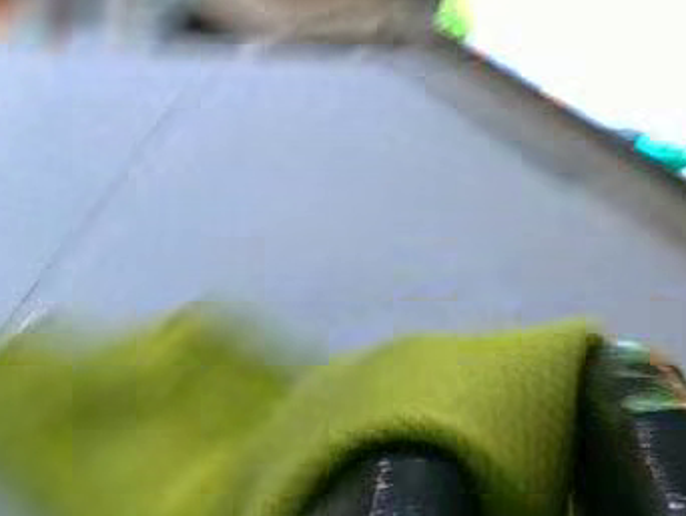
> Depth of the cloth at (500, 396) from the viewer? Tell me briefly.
Roughly 7.6cm.
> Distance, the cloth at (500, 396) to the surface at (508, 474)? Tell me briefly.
Around 0.9cm.
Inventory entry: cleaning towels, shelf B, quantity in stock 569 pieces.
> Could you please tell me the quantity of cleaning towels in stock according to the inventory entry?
The inventory entry lists 569 pieces in stock.
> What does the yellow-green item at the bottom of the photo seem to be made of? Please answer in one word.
Fabric
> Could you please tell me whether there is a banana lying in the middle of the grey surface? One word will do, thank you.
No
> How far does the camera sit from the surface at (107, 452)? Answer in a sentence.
The surface at (107, 452) sits about 26.4cm away.
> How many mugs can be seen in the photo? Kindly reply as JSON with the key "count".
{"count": 0}
